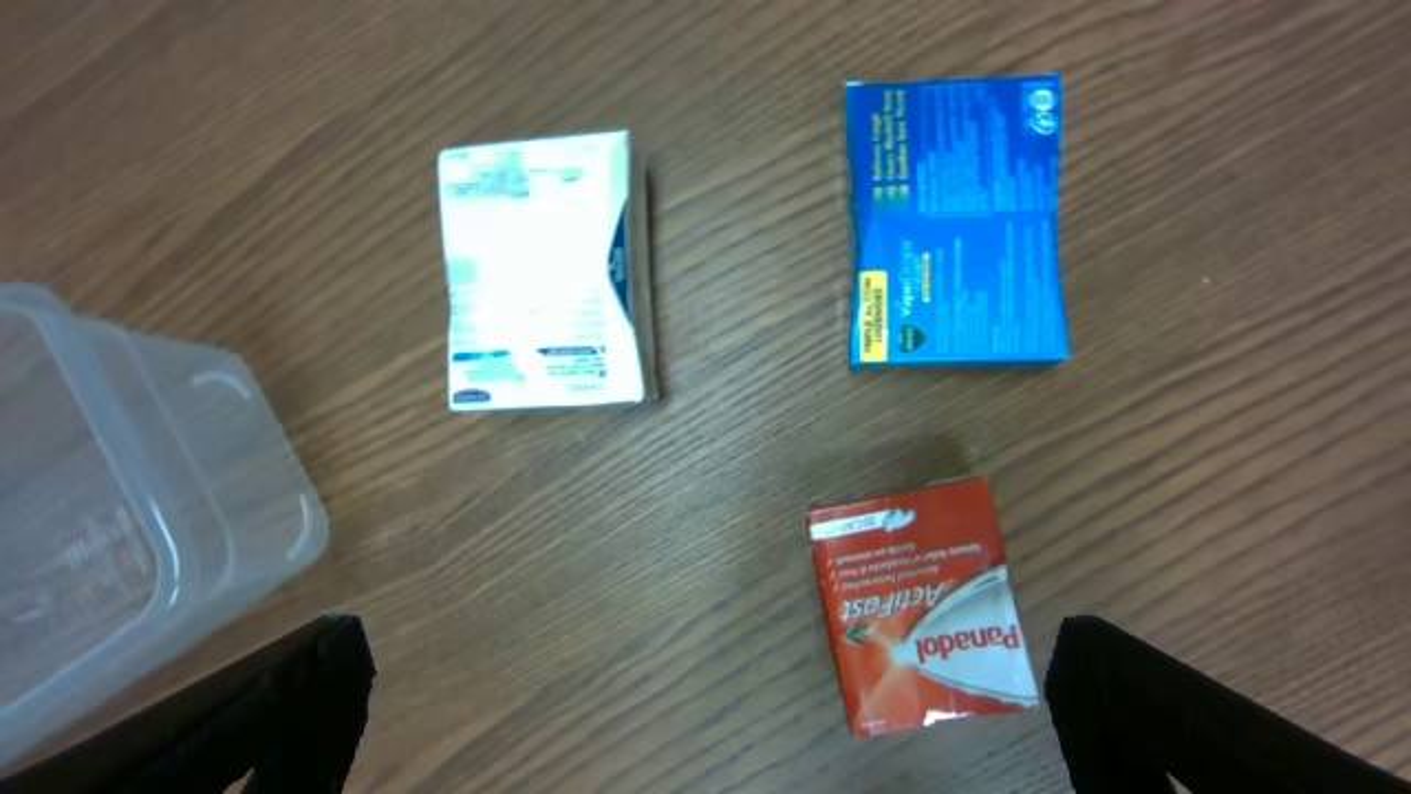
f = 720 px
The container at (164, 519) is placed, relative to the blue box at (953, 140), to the left in this shot.
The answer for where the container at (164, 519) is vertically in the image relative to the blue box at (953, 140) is down.
